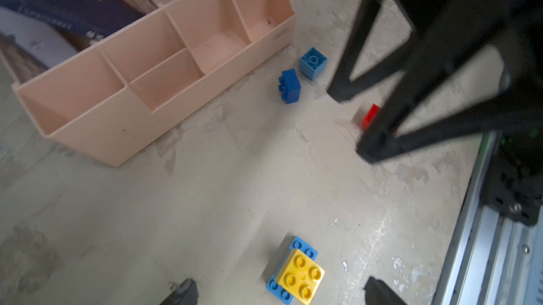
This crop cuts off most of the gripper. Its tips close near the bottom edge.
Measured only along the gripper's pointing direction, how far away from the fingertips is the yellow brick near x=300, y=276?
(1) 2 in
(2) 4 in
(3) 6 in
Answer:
1
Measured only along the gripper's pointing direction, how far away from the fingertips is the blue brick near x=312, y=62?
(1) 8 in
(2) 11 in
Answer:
2
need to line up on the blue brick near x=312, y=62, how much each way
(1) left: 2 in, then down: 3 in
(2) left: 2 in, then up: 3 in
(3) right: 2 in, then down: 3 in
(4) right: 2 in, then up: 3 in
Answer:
4
